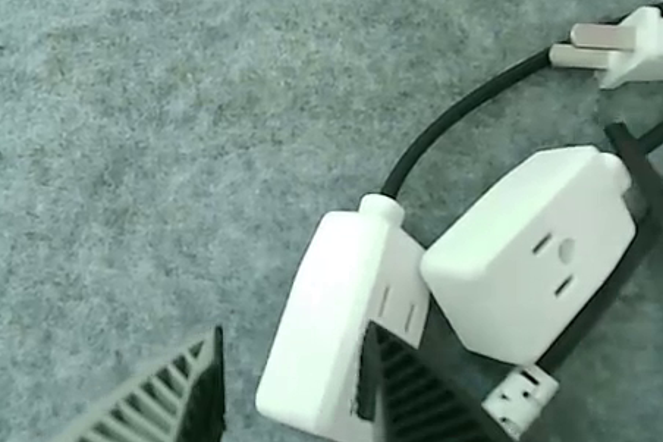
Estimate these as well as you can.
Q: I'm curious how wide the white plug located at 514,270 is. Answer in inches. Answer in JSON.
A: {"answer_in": 1.3}
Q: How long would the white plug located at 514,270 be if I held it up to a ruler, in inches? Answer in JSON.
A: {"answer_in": 2.2}
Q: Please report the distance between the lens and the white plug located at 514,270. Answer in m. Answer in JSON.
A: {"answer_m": 0.144}
